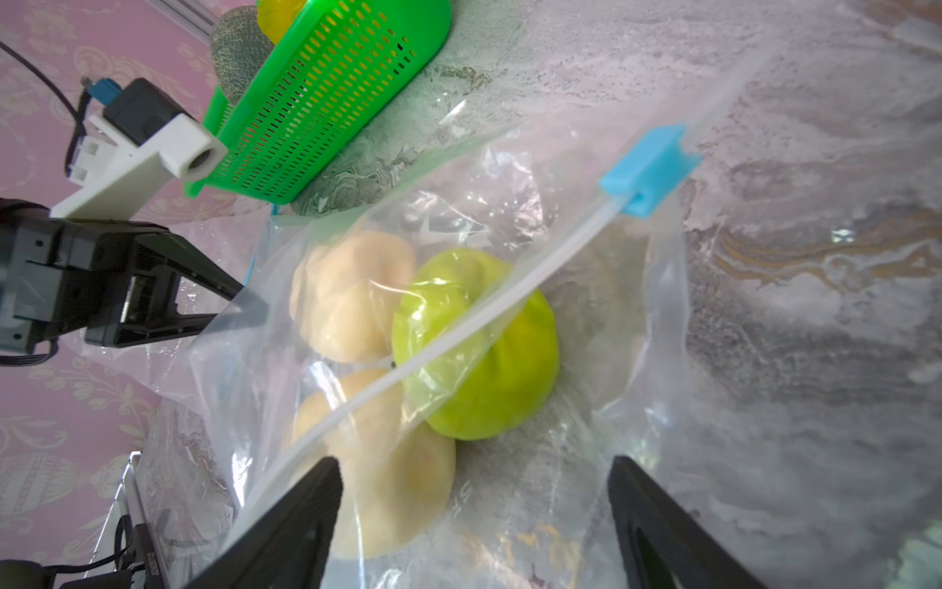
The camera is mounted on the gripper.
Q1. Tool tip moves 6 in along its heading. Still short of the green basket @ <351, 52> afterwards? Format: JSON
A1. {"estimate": true}

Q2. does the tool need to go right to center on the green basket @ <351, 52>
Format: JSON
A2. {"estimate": false}

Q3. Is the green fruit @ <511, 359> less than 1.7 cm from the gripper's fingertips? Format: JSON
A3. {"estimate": false}

